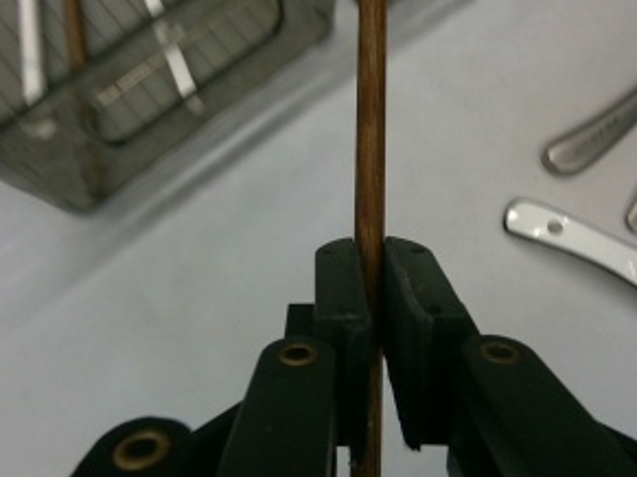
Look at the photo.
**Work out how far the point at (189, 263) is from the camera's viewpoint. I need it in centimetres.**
20.7 cm

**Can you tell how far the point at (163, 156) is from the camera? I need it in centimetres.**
21.2 cm

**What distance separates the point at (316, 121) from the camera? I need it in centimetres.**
22.1 cm

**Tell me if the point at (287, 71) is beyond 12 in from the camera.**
No

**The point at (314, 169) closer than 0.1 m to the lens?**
No

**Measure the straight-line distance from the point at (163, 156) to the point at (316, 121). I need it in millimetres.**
70 mm

